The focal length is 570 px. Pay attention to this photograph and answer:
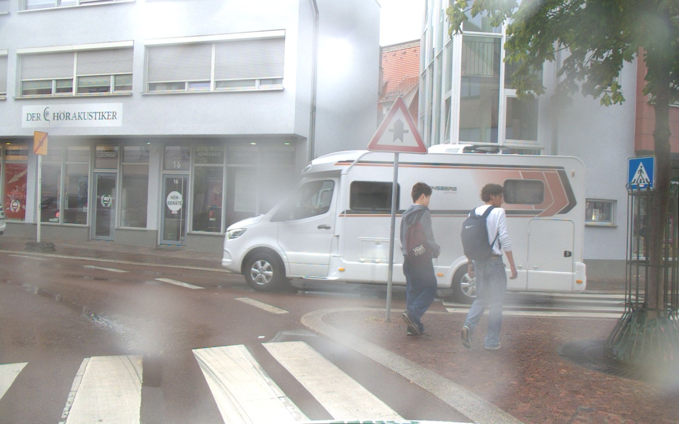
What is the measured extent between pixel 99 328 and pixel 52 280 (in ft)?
14.6

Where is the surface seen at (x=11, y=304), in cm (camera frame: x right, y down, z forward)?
(-491, 135, 842)

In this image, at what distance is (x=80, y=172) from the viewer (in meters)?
22.7

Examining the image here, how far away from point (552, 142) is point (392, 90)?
17201 millimetres

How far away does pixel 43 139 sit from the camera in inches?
639

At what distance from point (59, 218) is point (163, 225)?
4.27 metres

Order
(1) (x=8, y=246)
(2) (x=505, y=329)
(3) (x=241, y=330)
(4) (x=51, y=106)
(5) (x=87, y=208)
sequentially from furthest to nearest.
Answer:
(5) (x=87, y=208)
(4) (x=51, y=106)
(1) (x=8, y=246)
(3) (x=241, y=330)
(2) (x=505, y=329)

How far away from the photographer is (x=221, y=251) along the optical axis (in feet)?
56.8

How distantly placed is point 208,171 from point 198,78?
2.82 meters

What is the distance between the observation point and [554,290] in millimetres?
10138

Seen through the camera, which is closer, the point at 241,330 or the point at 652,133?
the point at 241,330

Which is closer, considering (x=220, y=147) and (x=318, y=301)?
(x=318, y=301)

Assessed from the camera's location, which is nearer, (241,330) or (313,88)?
(241,330)

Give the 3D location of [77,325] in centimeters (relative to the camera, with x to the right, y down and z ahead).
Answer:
(-342, 142, 730)

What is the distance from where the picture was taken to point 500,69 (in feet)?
24.6

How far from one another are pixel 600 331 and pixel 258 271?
19.8ft

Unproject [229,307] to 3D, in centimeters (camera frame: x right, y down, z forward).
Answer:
(-176, 144, 871)

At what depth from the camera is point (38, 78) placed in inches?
737

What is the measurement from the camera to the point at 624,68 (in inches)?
256

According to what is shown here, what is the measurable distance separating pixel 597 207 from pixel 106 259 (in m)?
12.0

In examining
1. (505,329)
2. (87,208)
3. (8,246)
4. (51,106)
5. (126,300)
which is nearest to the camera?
(505,329)

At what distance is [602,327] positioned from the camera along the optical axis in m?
7.67

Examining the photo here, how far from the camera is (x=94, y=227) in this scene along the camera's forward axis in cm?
1903
